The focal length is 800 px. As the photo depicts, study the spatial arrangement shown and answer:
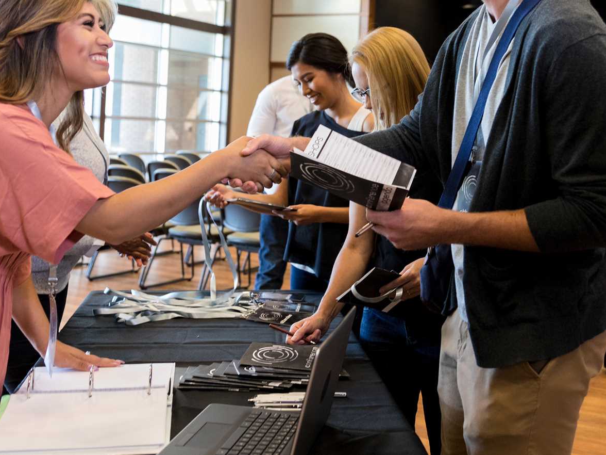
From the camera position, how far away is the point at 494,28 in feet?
4.68

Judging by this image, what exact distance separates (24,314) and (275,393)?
0.53m

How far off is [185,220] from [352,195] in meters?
4.92

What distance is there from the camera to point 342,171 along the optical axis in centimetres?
122

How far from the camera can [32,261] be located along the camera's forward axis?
2.02 m

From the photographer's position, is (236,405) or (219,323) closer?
(236,405)

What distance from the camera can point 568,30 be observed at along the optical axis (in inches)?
49.4

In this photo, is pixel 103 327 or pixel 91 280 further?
pixel 91 280

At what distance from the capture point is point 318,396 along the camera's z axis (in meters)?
1.11

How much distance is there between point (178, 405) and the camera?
141 cm

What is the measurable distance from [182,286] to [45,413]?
5001mm

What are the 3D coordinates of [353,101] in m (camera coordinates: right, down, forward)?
(0.19, -0.47, 3.01)

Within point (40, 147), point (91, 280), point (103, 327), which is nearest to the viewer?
point (40, 147)

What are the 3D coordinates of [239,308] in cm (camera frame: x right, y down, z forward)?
(-18, 22, 221)

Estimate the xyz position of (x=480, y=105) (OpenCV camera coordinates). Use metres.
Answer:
(0.31, -0.21, 1.41)

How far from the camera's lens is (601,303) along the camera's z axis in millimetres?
1383

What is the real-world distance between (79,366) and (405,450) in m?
0.69

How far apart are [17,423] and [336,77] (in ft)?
6.45

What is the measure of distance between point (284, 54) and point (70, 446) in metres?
11.7

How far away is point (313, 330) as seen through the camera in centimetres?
187

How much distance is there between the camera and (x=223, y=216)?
5900mm

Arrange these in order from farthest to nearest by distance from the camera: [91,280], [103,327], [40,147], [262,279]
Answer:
[91,280] > [262,279] > [103,327] > [40,147]

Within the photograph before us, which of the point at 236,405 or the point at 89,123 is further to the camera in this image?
the point at 89,123
